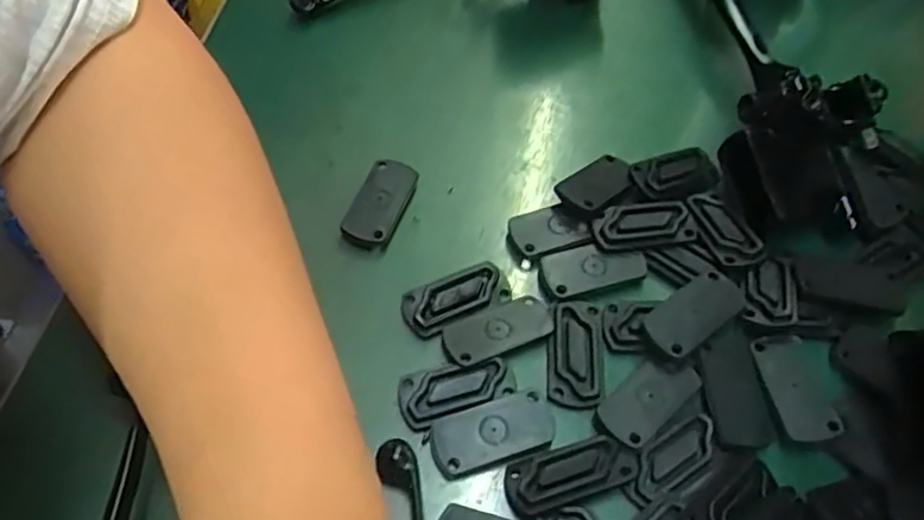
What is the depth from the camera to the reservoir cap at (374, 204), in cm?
32.4
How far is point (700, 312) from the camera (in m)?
0.28
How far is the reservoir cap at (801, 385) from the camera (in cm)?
27.7
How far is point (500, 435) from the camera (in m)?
0.26
